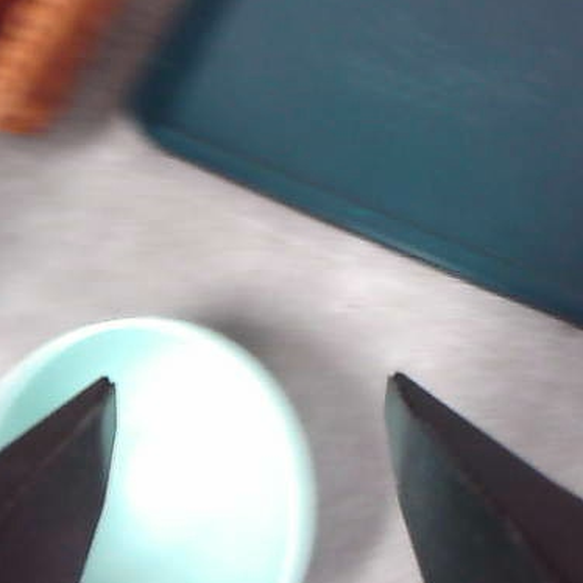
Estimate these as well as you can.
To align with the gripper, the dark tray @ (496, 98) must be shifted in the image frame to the left.
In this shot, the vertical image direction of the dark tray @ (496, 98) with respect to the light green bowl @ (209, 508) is up.
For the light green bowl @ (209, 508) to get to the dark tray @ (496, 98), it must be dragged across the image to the right.
